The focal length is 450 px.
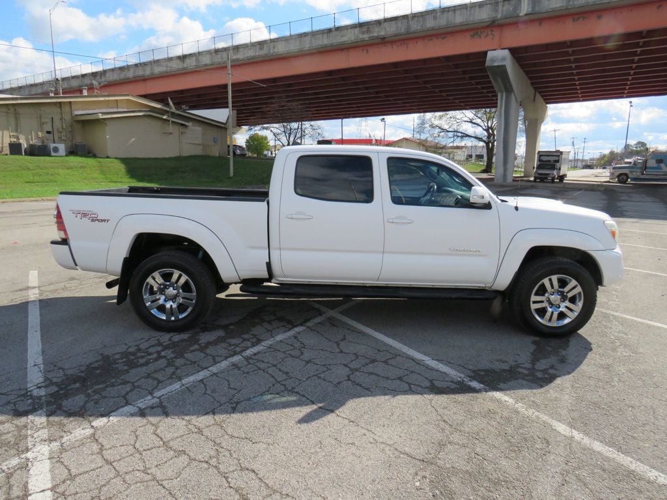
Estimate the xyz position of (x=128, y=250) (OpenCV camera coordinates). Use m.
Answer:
(-2.20, 0.01, 4.79)

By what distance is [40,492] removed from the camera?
250 centimetres

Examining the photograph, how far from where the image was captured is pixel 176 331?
4.81 meters

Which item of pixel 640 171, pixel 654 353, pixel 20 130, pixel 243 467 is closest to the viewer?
pixel 243 467

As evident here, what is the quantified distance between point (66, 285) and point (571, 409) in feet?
22.0

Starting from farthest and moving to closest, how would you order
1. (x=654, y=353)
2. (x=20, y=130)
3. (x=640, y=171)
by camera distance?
(x=640, y=171) > (x=20, y=130) > (x=654, y=353)

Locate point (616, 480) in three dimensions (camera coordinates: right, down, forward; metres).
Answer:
(1.71, 1.39, 2.69)

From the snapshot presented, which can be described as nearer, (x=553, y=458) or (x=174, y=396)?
(x=553, y=458)

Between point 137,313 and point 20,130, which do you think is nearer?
point 137,313

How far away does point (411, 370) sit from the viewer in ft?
13.2

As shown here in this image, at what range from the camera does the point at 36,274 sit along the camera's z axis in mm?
7258

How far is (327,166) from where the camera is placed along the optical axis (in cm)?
478

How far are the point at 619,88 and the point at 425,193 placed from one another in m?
51.3

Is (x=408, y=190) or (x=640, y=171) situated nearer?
(x=408, y=190)

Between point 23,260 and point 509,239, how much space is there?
837cm

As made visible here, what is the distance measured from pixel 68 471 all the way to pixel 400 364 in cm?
267

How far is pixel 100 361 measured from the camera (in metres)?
4.14

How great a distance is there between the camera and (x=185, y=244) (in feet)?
16.6

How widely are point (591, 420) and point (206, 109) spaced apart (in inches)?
2496

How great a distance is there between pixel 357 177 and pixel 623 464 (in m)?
3.27

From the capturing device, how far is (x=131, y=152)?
36688 mm

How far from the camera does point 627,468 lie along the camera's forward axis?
280 centimetres

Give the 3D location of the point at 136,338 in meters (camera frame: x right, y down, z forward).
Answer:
(-2.06, 0.93, 4.68)
